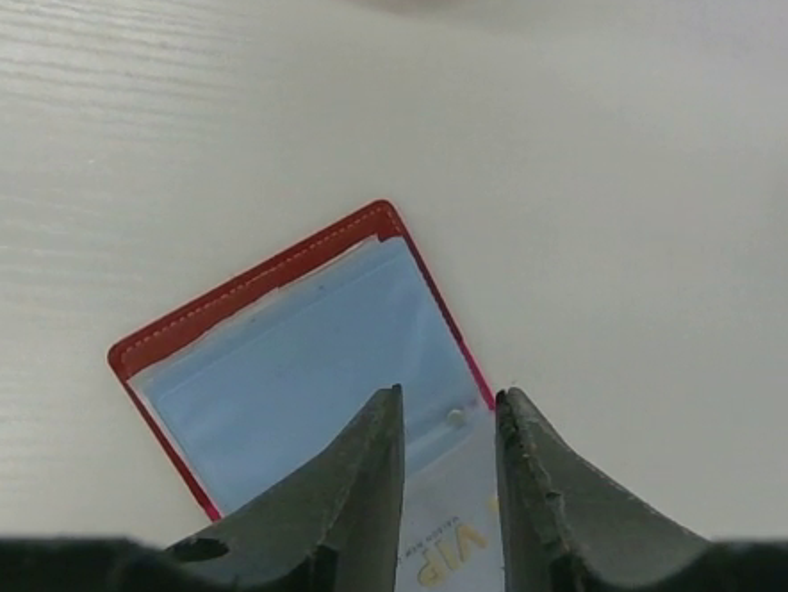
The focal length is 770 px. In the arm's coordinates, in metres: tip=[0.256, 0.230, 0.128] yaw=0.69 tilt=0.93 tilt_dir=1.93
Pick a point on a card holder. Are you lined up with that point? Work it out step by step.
Card holder: pixel (252, 370)
Spot straight below the gripper: (315, 358)
Gap right in the picture ≈ -0.020 m
Gap up in the picture ≈ -0.003 m
Picture right, in the arm's axes = (cos(yaw), sin(yaw)) = (cos(0.69), sin(0.69)) = (0.771, 0.637)
Picture up, in the arm's axes = (-sin(yaw), cos(yaw)) = (-0.637, 0.771)
Move = gap right × picture right + gap up × picture up = -0.020 × (0.771, 0.637) + (-0.003) × (-0.637, 0.771) = (-0.014, -0.015) m
Goal = tip + move = (0.256, 0.230) + (-0.014, -0.015) = (0.242, 0.215) m
Length of the move = √((-0.014)² + (-0.015)²) = 0.021 m
Lined up (within 0.02 m)? 0.021 ≥ 0.02, so no
